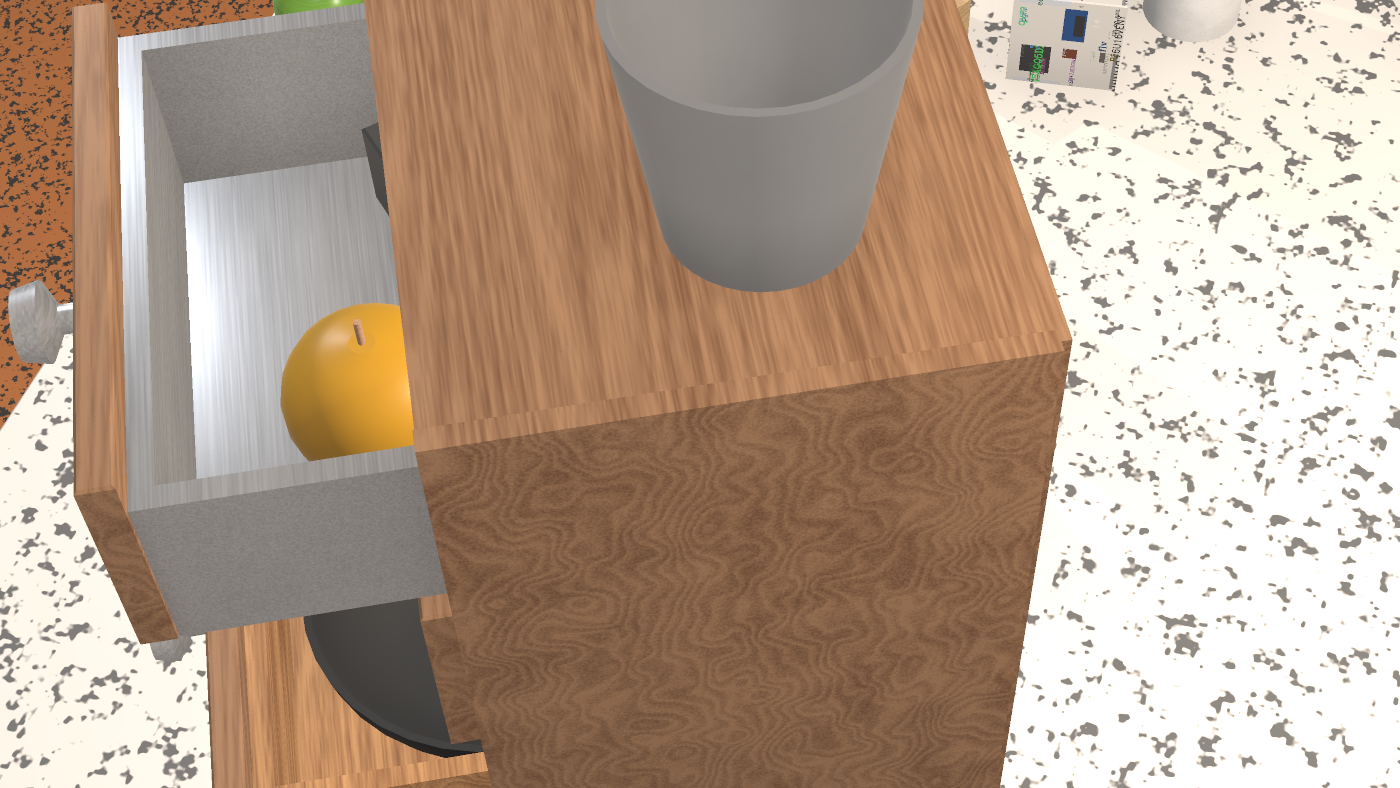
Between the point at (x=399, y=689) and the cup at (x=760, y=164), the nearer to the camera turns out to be the cup at (x=760, y=164).
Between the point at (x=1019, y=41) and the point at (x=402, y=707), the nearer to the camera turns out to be the point at (x=402, y=707).
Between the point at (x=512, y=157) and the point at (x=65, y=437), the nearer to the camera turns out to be the point at (x=512, y=157).
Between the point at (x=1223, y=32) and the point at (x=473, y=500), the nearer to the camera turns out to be the point at (x=473, y=500).
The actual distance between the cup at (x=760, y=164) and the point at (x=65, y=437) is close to 74.8 cm.
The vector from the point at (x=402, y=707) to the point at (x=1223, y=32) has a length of 76.6 cm.
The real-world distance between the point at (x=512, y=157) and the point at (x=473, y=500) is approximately 11.4 cm.
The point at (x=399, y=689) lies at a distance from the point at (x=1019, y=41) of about 65.1 cm.
